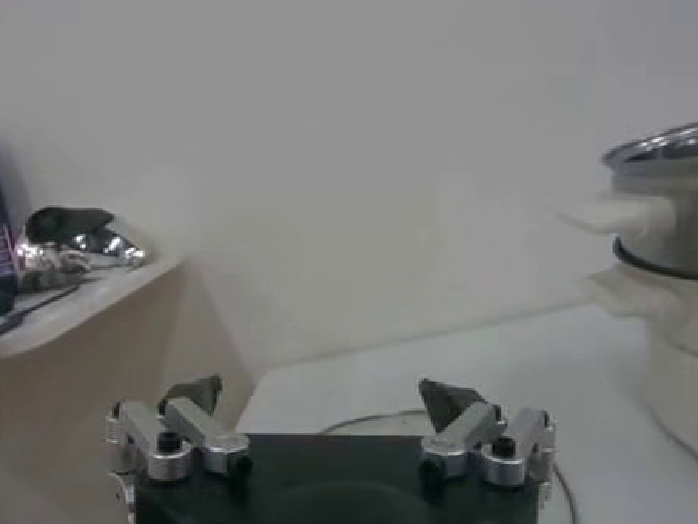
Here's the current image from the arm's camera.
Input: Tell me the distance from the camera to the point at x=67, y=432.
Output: 0.818 m
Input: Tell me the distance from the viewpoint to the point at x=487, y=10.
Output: 0.659 m
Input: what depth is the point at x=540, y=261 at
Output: 0.704 m
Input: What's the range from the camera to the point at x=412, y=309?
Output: 0.731 m
